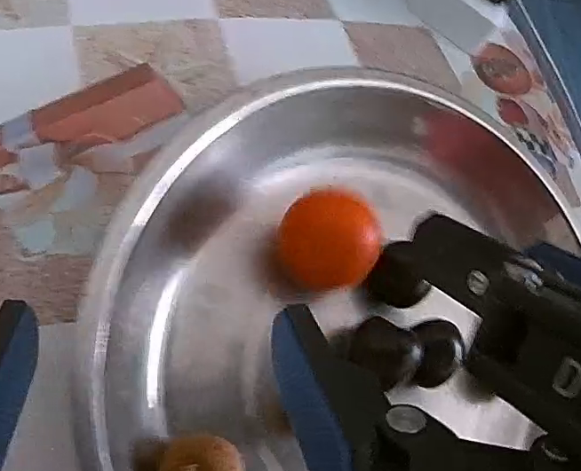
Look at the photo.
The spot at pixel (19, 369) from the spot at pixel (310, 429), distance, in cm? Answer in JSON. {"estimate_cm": 5.8}
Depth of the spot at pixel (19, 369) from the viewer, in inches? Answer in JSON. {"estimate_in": 3.8}
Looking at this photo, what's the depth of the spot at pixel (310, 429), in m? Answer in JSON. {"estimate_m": 0.097}
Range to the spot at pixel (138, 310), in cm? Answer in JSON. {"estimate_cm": 16.7}
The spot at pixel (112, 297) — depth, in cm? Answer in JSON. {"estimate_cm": 14.8}
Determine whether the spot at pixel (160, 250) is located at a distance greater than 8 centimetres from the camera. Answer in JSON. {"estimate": true}
